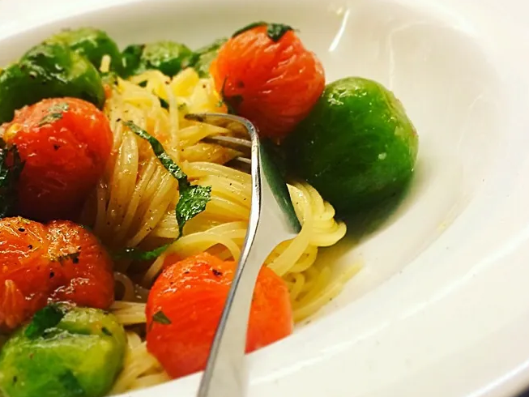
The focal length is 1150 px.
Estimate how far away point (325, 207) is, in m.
0.248
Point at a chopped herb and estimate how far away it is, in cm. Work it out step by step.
Pixel: (186, 188)
Endpoints: (132, 121), (198, 213)
Size in pixels = sqrt((198 - 132)^2 + (213 - 121)^2) = 113 px
True size: about 2.4 cm
Depth = focal length * true size / size in pixels = 1150 * 2.4 / 113 = 24.4 cm
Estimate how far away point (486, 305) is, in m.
0.188
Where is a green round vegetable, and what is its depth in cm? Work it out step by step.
Pixel: (355, 144)
Endpoints: (334, 206), (376, 83)
Size in pixels = sqrt((376 - 334)^2 + (206 - 83)^2) = 130 px
True size: about 2.8 cm
Depth = focal length * true size / size in pixels = 1150 * 2.8 / 130 = 24.8 cm
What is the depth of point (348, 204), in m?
0.251
